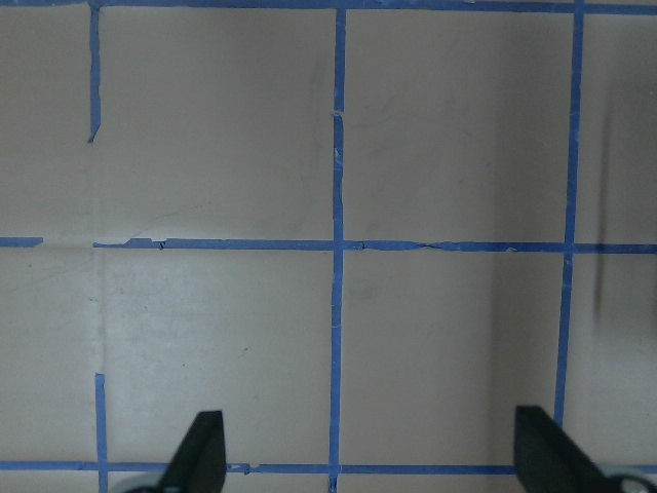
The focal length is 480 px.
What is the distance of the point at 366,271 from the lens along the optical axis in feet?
1.611

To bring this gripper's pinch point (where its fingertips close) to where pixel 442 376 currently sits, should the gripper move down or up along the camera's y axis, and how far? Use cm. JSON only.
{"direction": "down", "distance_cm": 7.8}

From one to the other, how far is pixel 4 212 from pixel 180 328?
0.700ft

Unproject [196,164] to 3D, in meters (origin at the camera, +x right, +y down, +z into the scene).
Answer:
(-0.135, -0.082, 0.482)

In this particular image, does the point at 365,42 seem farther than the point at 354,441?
No

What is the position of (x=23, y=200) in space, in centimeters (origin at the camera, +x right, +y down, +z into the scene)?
(-31.2, -4.7, 48.3)

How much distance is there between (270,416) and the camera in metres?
0.503

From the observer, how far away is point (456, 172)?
0.484 m

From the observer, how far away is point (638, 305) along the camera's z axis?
495mm

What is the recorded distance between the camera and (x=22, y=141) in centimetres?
47.8

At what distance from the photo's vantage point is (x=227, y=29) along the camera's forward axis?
471 millimetres

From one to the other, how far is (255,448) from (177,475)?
428 mm

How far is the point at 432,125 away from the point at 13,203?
1.417 feet

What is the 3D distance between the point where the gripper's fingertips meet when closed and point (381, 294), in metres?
0.335

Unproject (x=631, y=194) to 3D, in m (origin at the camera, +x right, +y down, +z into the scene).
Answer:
(0.308, -0.053, 0.486)

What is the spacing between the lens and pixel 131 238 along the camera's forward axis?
1.598 feet

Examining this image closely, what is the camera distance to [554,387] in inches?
19.74

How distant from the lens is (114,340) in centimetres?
49.5

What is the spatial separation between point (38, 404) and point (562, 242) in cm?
57.1

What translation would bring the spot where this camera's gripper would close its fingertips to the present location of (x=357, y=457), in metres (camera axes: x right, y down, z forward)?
(0.017, 0.166, 0.346)

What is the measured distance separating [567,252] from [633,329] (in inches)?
4.31

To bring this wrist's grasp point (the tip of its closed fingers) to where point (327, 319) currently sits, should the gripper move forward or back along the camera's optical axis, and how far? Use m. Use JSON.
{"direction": "forward", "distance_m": 0.335}

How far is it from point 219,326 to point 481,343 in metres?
0.274
